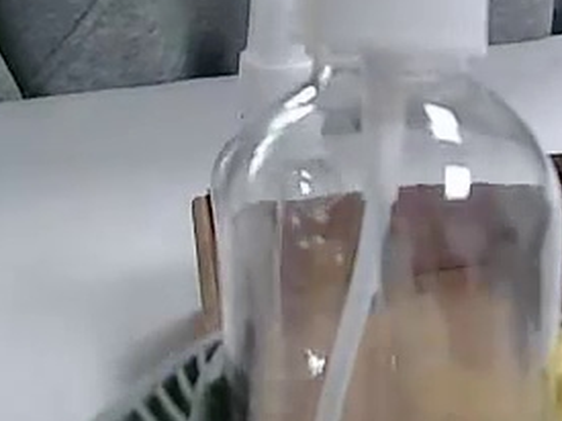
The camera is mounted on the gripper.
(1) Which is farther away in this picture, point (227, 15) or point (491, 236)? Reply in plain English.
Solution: Point (227, 15), by depth.
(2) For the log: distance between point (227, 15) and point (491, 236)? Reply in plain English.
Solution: approx 419 mm
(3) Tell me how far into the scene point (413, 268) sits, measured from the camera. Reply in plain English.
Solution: Somewhere near 97 mm.
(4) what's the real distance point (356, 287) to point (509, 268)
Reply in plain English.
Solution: Somewhere around 17 mm.
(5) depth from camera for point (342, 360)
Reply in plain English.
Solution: Maybe 100 mm.
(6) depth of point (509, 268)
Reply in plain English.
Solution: Point (509, 268) sits about 100 mm away.
